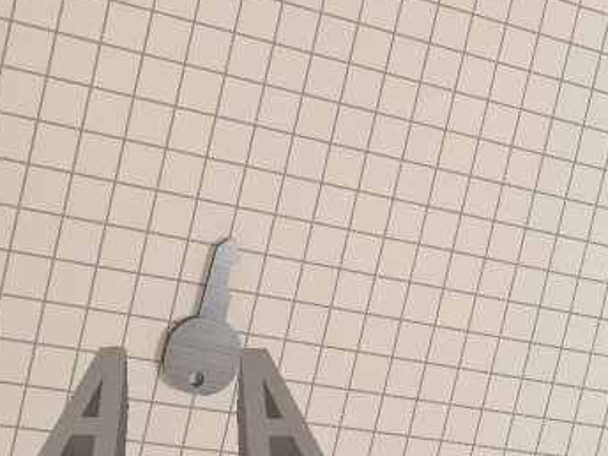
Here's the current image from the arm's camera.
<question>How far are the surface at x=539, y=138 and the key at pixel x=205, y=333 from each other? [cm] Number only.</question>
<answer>11.3</answer>
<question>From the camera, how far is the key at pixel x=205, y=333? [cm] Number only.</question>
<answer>22.3</answer>
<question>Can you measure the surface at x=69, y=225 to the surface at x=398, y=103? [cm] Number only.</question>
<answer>9.6</answer>
